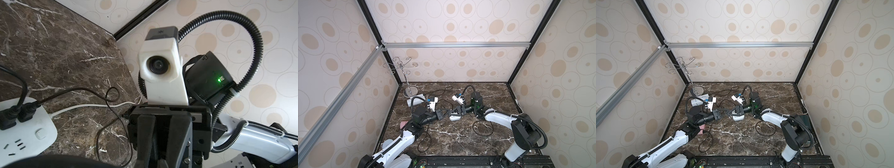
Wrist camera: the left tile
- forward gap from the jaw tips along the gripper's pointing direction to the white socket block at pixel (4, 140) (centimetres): 8.0
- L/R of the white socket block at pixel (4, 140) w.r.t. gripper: left
